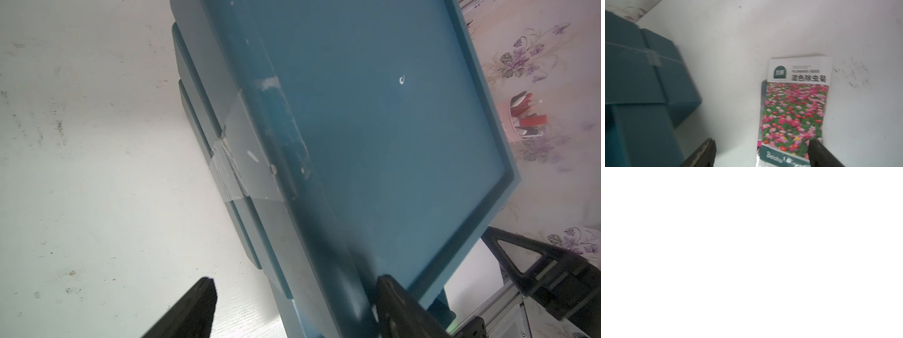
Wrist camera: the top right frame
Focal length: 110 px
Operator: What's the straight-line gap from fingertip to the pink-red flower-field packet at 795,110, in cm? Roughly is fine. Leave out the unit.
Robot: 11
